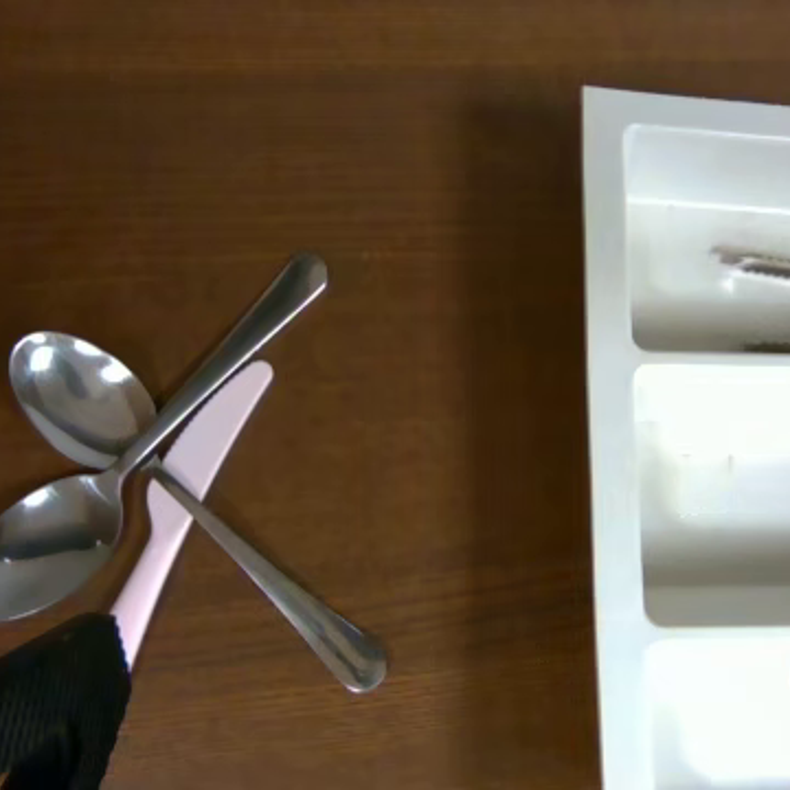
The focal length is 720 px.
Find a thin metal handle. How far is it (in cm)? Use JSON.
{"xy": [345, 648], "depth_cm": 28.4}
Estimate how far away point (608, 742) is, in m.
0.24
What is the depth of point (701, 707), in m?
0.30
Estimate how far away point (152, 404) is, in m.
0.29
